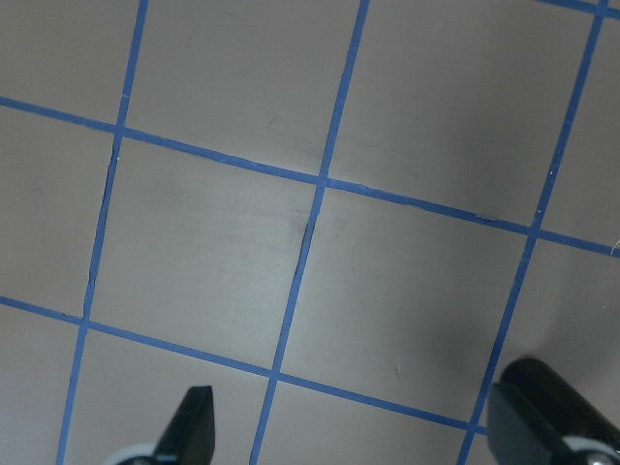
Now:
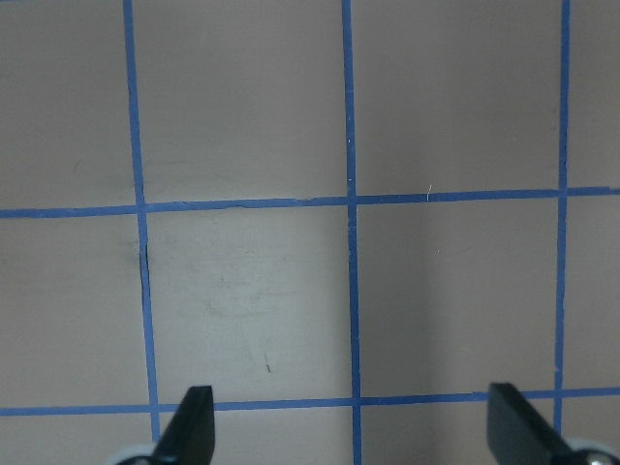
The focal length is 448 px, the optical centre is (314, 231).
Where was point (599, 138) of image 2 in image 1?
out of view
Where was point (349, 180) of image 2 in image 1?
[537, 212]
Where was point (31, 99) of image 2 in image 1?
[248, 44]
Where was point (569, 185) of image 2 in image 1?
out of view
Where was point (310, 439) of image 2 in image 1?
[414, 449]
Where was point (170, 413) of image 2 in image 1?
[288, 384]
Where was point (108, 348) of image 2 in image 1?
[248, 305]
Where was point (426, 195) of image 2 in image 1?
[611, 248]
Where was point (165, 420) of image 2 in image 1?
[279, 390]
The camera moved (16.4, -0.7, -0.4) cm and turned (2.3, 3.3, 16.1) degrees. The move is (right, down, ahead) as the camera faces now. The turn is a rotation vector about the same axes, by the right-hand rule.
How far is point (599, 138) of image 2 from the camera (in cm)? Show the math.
Match in image 1: out of view, so can't triangulate
Depth ≈ 50.5 cm
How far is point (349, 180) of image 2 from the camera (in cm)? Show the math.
Match in image 1: (537, 212)
Lens distortion: small
With the camera's turn undone = (537, 212) rotated by (-2.3, -3.3, -16.1) degrees = (494, 174)
Disparity in x = 494 - 349 = 145 px
Pixels from centre = 494 - 314 = 180 px
Depth = (focal length × move right - pixels from centre × move ahead) / disparity = (448 × 16.4 - 180 × (-0.4)) / 145 = (7347.2 - (-72)) / 145 = 7419.2 / 145 = 51.2 cm
